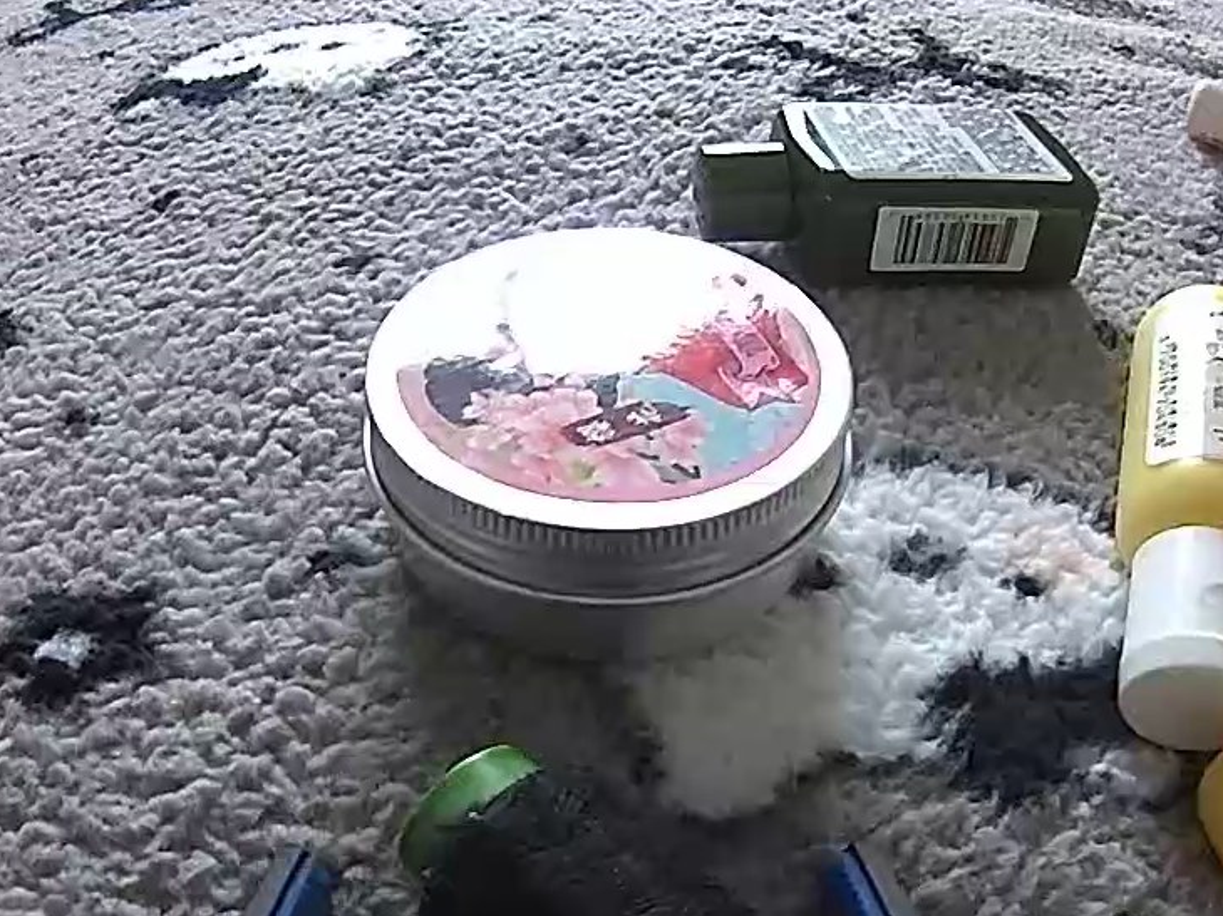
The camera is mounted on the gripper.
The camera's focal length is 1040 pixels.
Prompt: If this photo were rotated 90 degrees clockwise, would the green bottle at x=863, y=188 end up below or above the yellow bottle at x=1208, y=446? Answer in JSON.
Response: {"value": "above"}

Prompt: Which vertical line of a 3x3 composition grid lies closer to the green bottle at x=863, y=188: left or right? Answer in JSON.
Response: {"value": "right"}

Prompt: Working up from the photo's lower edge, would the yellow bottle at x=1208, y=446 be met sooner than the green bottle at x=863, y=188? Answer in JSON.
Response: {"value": "yes"}

